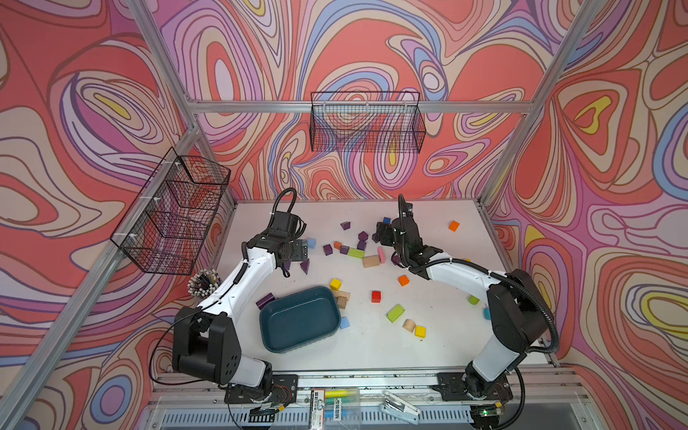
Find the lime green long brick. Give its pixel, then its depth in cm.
(359, 254), 104.0 cm
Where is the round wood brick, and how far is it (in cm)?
(409, 324), 86.1 cm
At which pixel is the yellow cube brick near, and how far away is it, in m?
(420, 332), 0.850 m
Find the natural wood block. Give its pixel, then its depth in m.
(369, 261), 1.017 m
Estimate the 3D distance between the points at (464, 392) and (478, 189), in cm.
85.6
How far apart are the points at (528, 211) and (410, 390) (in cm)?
74.2
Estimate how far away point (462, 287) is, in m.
0.57
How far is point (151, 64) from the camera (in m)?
0.76
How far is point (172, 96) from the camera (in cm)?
84.9
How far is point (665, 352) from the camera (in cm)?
55.2
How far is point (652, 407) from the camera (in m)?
0.58
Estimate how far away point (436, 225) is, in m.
1.13
